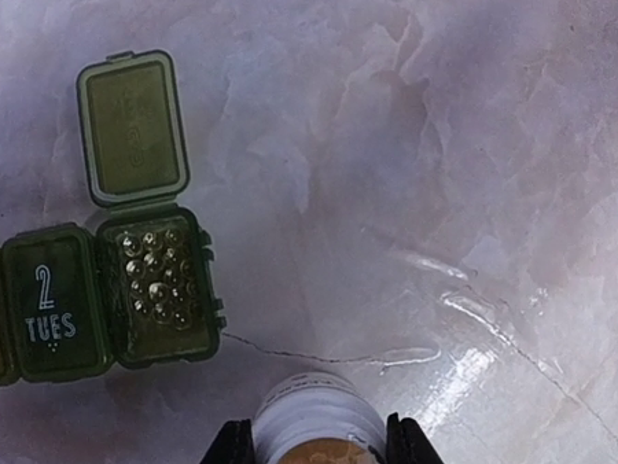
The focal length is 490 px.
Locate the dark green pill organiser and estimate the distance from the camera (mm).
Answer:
[10,310], 115 mm

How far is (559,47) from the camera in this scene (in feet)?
0.528

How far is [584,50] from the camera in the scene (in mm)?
162

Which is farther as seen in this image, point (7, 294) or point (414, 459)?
point (7, 294)

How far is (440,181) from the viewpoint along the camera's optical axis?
0.151 metres

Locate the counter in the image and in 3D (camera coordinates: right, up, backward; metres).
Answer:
(532, 146), at (0.078, 0.029, -0.155)

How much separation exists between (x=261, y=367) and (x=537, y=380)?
9.1 cm

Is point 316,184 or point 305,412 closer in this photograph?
point 305,412

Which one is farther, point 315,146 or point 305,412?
point 315,146

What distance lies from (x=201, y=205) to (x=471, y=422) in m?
0.110

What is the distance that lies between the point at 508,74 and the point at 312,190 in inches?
3.28

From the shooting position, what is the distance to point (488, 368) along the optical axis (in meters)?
0.145

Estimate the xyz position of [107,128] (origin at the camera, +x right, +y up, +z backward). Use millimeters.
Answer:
(-55, 28, -123)

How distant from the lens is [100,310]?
0.387 feet

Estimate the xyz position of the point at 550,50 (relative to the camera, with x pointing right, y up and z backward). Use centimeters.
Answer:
(9.2, 6.8, -16.0)

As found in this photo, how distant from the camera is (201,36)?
15.2 centimetres

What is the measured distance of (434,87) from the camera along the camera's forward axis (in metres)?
0.155

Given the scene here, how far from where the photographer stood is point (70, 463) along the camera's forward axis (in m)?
0.133

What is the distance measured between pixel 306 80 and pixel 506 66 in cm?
7.3
